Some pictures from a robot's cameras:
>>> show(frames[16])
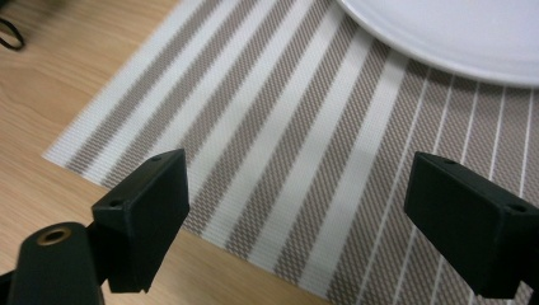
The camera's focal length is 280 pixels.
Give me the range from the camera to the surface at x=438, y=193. 81 mm from the camera.
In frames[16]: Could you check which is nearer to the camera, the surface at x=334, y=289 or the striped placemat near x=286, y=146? The surface at x=334, y=289 is in front.
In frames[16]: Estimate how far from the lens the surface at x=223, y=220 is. I'd say 122 mm.
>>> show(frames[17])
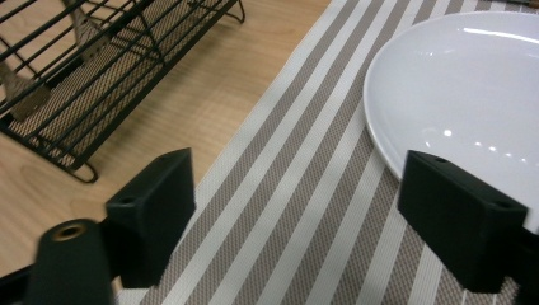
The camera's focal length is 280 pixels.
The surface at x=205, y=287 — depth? Estimated at 153 mm.
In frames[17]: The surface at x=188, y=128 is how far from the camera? The camera is 213 mm from the surface at x=188, y=128.
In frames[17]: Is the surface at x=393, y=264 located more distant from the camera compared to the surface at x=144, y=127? Nope
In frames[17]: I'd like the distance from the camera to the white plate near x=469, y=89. Around 203 mm.
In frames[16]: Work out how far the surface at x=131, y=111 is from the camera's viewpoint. 150 mm from the camera.
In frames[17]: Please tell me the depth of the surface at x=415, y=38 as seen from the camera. 219 mm or so.
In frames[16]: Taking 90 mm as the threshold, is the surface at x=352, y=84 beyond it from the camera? Yep
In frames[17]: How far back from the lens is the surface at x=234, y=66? Depth: 244 mm.
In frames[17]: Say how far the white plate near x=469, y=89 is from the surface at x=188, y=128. Roughly 213 mm in a straight line.
